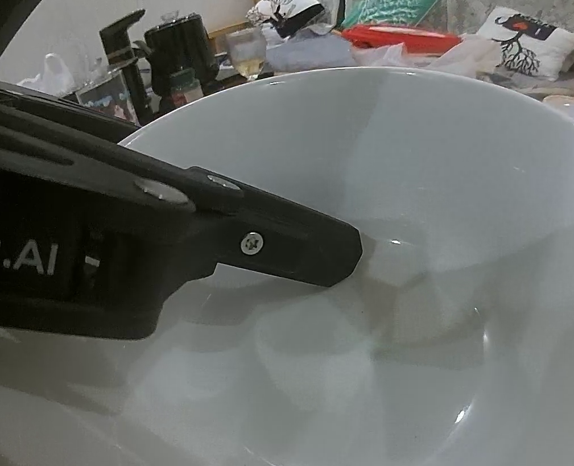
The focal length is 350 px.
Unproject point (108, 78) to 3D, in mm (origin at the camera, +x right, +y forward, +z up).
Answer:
(-213, 345, 183)

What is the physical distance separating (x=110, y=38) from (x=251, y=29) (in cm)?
30.9

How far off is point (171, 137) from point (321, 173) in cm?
4.4

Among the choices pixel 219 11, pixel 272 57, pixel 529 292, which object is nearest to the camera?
pixel 529 292

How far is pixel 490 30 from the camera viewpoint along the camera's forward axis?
39.85 inches

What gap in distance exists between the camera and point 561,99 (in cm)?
35.8

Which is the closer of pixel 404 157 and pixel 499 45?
pixel 404 157

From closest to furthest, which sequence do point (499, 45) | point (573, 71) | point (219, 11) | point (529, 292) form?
point (529, 292), point (499, 45), point (573, 71), point (219, 11)

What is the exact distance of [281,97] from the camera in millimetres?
93

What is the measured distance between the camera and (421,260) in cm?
9.8

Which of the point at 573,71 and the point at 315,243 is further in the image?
the point at 573,71

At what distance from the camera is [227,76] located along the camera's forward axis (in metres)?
0.663

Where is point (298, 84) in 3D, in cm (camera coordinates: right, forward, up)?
(0.2, 9.1, 4.1)

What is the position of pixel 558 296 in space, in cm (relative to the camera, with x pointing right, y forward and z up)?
(6.4, 6.4, -1.4)

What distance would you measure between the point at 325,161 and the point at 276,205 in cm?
3.2

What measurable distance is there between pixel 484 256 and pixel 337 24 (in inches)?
74.74

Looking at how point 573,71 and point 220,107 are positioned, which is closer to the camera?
point 220,107

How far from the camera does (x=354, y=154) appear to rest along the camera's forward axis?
0.098m

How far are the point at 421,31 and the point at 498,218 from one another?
456 mm

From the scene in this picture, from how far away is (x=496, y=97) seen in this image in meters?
0.071

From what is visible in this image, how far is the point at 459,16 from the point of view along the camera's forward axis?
3.894 feet

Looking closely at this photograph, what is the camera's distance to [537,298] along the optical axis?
0.228 ft

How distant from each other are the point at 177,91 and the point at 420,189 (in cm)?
51.4
